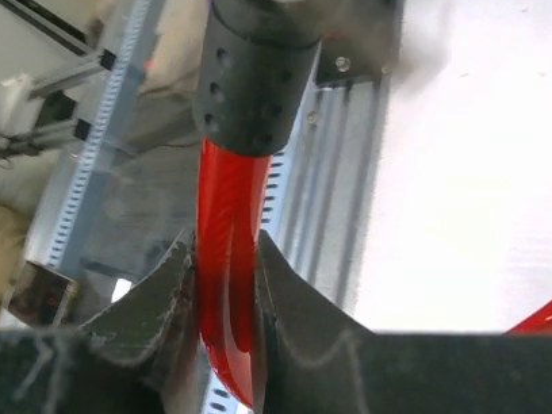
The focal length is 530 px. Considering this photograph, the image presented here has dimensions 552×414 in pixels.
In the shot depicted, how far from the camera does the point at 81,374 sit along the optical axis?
0.038 metres

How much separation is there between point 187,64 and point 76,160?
31.0cm

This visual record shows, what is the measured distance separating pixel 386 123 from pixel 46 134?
60.9 centimetres

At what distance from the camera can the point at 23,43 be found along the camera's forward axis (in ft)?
7.809

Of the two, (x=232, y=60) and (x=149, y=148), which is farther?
(x=149, y=148)

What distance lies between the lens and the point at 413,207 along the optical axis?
395 millimetres

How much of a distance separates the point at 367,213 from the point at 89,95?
1.904ft

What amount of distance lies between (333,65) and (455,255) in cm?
21.6

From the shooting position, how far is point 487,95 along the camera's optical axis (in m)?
0.389

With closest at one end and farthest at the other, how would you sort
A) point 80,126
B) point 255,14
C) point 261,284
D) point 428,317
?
point 255,14, point 261,284, point 428,317, point 80,126

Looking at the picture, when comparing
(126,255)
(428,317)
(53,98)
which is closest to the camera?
(428,317)

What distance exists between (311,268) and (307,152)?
0.110 meters

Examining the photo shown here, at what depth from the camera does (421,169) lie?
0.401 m

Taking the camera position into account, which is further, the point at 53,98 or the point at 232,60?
the point at 53,98

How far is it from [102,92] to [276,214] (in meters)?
0.459

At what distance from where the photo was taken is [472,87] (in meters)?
0.398

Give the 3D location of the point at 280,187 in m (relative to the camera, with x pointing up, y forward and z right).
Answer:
(0.019, 0.489, 0.004)

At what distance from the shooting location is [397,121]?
43.0 cm

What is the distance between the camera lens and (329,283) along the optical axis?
0.418m

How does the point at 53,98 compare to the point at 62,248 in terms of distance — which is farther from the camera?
the point at 53,98

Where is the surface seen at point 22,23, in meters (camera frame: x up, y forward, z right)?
(0.872, 2.364, -1.207)

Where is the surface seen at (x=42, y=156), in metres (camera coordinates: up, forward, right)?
(0.095, 0.954, -0.440)

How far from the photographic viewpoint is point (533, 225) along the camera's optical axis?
1.113ft
